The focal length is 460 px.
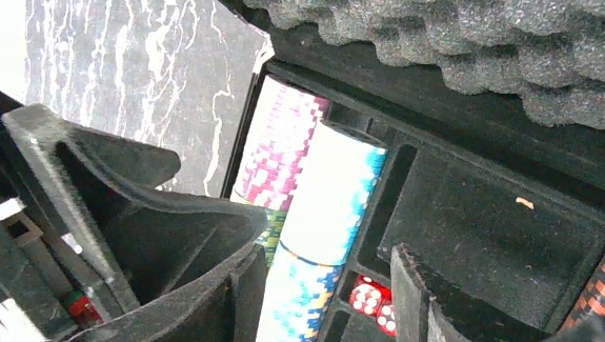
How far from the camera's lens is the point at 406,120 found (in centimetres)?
20.6

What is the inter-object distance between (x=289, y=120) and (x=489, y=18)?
133mm

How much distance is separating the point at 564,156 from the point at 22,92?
0.591 metres

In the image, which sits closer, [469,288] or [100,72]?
[469,288]

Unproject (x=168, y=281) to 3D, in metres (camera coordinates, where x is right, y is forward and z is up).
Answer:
(-0.054, 0.190, -0.045)

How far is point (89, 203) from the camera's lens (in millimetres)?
156

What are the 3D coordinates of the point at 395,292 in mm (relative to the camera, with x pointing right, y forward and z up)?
(27, 127, -35)

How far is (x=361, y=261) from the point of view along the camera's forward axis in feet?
0.786

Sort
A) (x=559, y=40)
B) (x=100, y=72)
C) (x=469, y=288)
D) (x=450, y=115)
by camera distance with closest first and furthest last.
(x=559, y=40) → (x=450, y=115) → (x=469, y=288) → (x=100, y=72)

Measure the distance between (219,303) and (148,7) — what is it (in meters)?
0.360

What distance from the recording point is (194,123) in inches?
14.38

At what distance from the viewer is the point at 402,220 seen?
0.240 metres

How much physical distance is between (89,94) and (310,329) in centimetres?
34.2

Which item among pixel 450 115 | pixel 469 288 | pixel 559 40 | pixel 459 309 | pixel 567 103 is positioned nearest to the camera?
pixel 459 309

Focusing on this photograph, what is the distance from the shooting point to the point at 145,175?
0.855ft

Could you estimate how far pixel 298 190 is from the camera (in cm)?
23.7

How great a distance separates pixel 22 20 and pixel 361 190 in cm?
51.4

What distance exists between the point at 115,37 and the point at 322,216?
0.306 metres

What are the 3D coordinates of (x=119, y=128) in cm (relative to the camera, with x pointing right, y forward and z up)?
(-16.5, 43.6, 3.7)

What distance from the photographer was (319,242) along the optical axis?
23.4 cm

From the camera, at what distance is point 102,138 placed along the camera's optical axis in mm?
233

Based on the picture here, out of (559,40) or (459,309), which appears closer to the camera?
(459,309)

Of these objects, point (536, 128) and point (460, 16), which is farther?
point (536, 128)
